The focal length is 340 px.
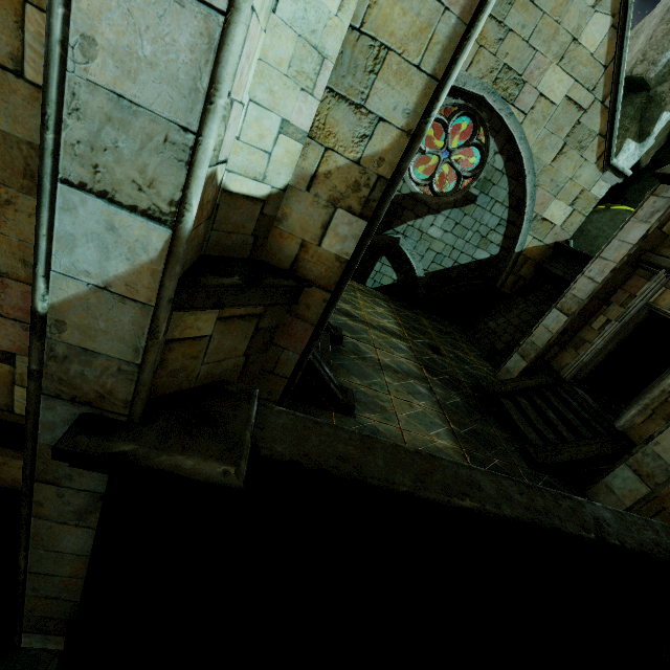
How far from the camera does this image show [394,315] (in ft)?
37.5

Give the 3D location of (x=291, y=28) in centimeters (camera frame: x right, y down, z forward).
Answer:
(-30, -210, 230)

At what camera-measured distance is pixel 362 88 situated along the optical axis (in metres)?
2.77

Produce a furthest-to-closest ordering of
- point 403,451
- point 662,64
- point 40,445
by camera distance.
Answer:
1. point 662,64
2. point 403,451
3. point 40,445

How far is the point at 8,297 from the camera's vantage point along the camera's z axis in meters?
2.71

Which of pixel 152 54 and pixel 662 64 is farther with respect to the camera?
pixel 662 64

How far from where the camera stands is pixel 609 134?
10.8 m

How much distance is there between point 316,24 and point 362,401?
210 inches

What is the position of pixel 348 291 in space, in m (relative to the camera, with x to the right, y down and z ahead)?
(0.44, -1.47, 11.33)

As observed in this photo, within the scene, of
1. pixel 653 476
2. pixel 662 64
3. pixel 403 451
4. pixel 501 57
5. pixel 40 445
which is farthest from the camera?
pixel 662 64

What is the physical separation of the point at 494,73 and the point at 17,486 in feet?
45.3

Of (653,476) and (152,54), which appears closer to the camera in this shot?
(152,54)

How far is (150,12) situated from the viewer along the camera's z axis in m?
1.55

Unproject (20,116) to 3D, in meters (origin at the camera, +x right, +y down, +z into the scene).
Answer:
(-2.00, -1.39, 2.13)

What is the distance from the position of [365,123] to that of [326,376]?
3.74 m

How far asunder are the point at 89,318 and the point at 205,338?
951 millimetres

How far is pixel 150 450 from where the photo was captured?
2662mm

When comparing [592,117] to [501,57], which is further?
[592,117]

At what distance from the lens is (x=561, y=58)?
31.8 feet

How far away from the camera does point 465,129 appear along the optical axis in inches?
617

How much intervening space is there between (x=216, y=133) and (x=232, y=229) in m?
1.21

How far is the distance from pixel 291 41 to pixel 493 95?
1050 cm

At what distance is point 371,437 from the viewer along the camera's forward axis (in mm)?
4102
